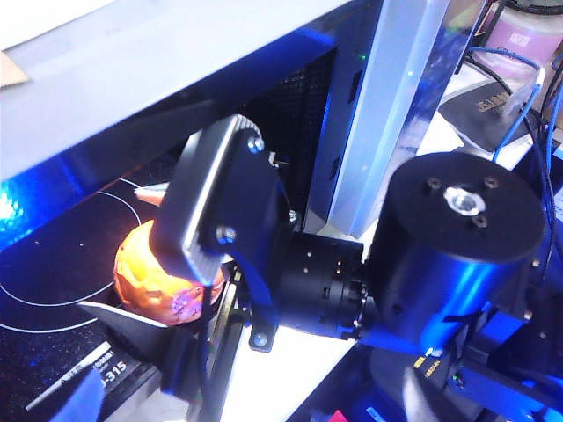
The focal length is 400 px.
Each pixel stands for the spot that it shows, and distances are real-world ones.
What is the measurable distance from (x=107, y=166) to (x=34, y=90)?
0.035 metres

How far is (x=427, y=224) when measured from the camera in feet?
0.506

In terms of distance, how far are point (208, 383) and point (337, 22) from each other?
0.188 m

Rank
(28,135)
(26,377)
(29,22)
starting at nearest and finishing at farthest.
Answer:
1. (28,135)
2. (29,22)
3. (26,377)

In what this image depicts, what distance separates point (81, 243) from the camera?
347 mm

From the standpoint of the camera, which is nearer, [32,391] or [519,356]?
[519,356]

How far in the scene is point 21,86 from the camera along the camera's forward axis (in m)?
0.132

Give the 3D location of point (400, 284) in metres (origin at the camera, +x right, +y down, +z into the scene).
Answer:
(0.049, 0.032, 0.174)

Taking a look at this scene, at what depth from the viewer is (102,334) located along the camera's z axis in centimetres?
30.1

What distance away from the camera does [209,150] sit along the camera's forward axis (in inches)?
5.99

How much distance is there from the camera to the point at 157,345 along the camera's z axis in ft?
0.672

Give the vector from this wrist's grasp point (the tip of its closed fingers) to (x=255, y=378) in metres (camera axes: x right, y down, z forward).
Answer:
(-0.019, 0.103, 0.244)

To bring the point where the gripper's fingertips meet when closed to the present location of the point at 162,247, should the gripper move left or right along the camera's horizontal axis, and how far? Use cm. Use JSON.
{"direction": "left", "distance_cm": 3.6}

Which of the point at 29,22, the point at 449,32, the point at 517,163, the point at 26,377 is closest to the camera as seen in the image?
the point at 29,22

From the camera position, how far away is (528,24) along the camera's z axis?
0.618 metres

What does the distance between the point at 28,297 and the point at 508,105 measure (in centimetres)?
57.5

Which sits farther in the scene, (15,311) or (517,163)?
(517,163)

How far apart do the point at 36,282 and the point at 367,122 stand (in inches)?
11.31

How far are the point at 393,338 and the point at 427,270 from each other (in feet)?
0.207

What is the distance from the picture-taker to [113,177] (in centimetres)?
13.4

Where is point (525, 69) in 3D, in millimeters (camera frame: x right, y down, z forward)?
(365, -221, 619)

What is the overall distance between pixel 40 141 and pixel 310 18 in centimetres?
12.2

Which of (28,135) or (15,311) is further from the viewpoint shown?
(15,311)

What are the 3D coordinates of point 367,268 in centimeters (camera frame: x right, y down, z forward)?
(4.1, 3.0, 21.0)

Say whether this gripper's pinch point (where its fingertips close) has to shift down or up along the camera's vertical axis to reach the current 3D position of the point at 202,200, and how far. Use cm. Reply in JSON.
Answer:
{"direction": "up", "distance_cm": 4.2}

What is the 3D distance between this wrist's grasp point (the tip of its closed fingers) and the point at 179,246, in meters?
0.057

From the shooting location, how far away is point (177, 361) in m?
0.188
